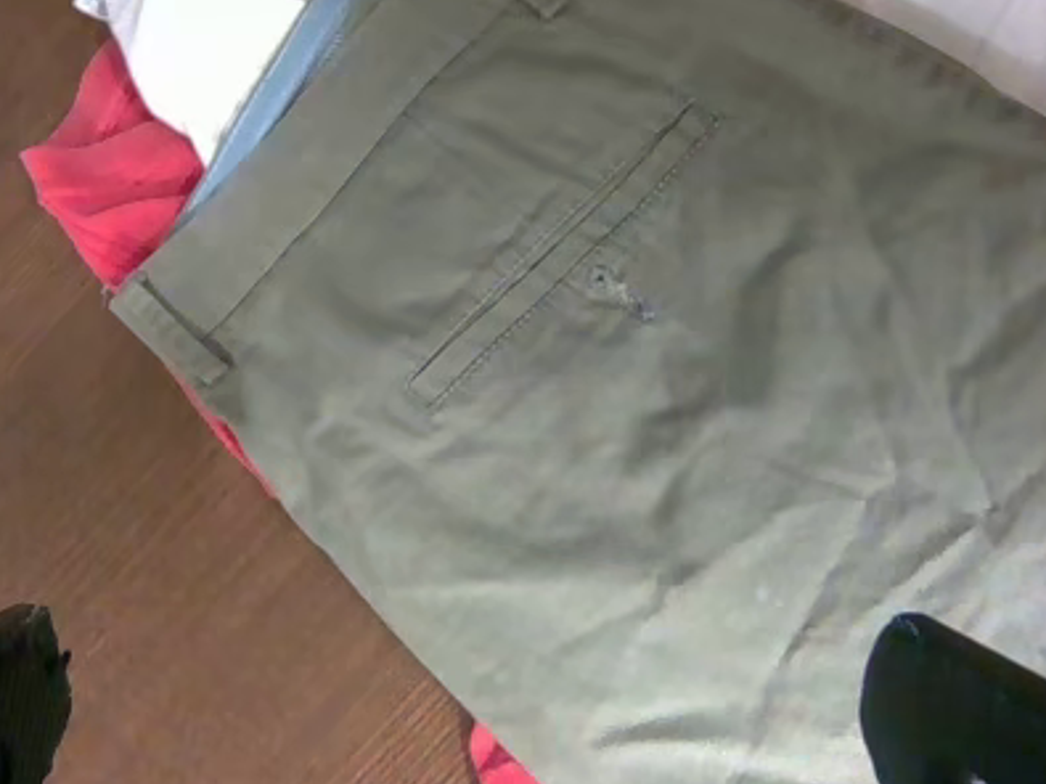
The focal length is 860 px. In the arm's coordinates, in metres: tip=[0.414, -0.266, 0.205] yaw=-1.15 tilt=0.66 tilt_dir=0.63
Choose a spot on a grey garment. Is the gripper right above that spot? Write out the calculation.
Grey garment: at (716, 353)
Going straight down, the gripper lands at: (554, 570)
Error right in the image: about 0.050 m
Error up in the image: about 0.066 m
Image right, in the arm's axes = (cos(yaw), sin(yaw)) = (cos(-1.15), sin(-1.15)) = (0.408, -0.913)
Image up, in the arm's axes = (-sin(yaw), cos(yaw)) = (0.913, 0.408)
Move = error right * image right + error up * image up = 0.050 * (0.408, -0.913) + 0.066 * (0.913, 0.408) = (0.081, -0.019) m
Target = tip + move = (0.414, -0.266) + (0.081, -0.019) = (0.495, -0.285) m
Distance to move = sqrt(0.081^2 + (-0.019)^2) = 0.083 m
Lined up (within 0.02 m)? 0.083 >= 0.02, so no
